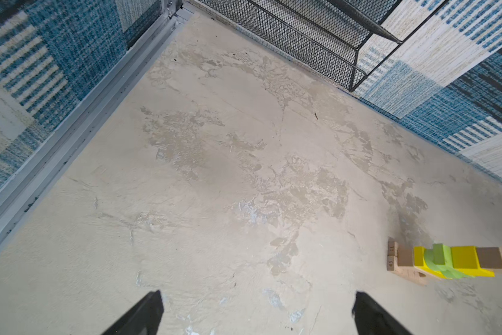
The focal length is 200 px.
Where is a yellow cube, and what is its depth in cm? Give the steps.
Position in the image: (466, 260)
Endpoints: (472, 246), (472, 275)
Size in the image = 275 - 246 = 29 px
Real size ~ 3.9 cm
Depth = focal length * real size / size in the image = 200 * 3.9 / 29 = 26.9 cm
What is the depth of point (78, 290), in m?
0.229
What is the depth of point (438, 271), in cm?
32.1
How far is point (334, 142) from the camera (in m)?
0.437
